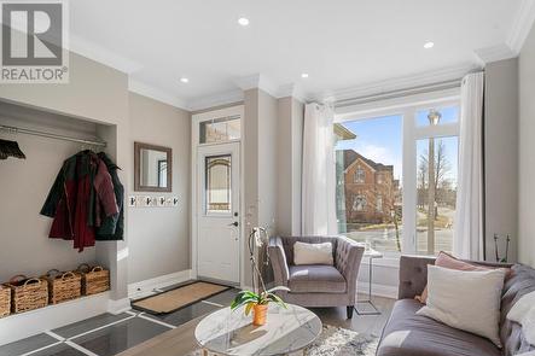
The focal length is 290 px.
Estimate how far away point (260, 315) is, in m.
1.76
